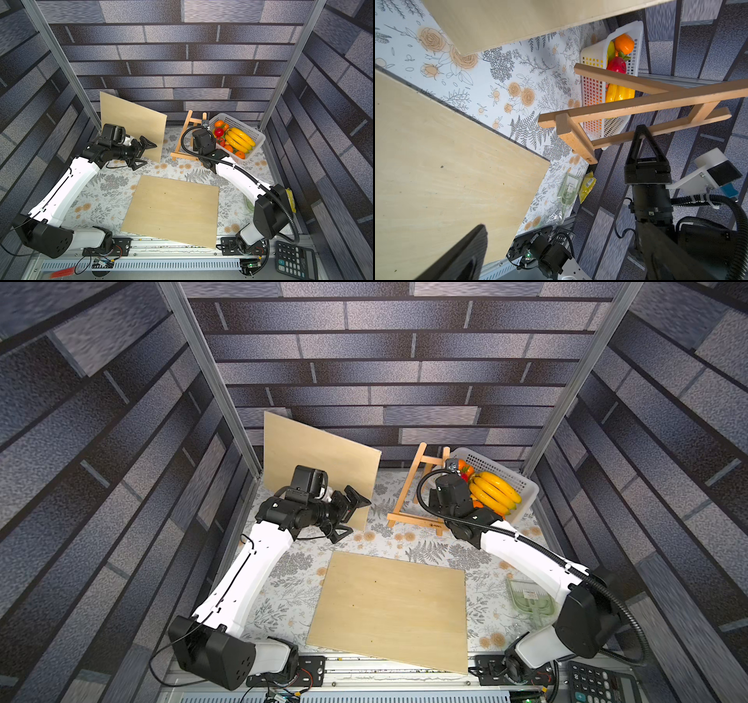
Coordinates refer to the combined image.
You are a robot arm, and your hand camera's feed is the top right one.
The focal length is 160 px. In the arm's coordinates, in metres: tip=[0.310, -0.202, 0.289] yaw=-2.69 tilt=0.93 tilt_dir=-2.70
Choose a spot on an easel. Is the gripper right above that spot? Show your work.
Easel: pixel (640, 102)
Where the gripper would land: (421, 125)
Error right in the picture ≈ 0.157 m
Error up in the picture ≈ 0.038 m
Picture right, in the arm's axes = (cos(yaw), sin(yaw)) = (cos(-2.69), sin(-2.69)) = (-0.900, -0.436)
Picture up, in the arm's axes = (-sin(yaw), cos(yaw)) = (0.436, -0.900)
Move = error right × picture right + error up × picture up = 0.157 × (-0.900, -0.436) + 0.038 × (0.436, -0.900) = (-0.125, -0.103) m
New position = tip + move = (0.310, -0.202) + (-0.125, -0.103) = (0.185, -0.305) m
Length of the move = √((-0.125)² + (-0.103)²) = 0.162 m
Lined up (within 0.02 m)? 0.162 ≥ 0.02, so no
